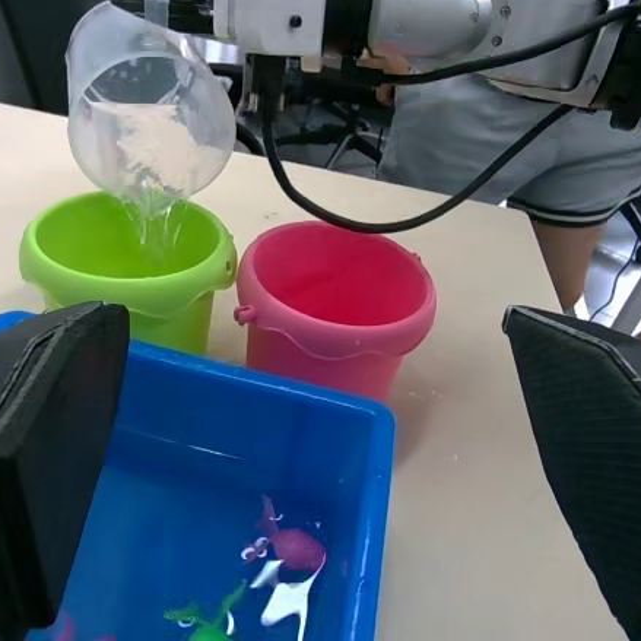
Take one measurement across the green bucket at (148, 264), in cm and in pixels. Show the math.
Physical size ≈ 10.9 cm
Endpoints: (28, 225), (222, 289)
Apparent size = √((222 − 28)² + (289 − 225)²) = 204 px
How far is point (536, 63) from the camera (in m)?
0.288
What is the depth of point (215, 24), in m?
0.266
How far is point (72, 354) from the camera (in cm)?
7.4
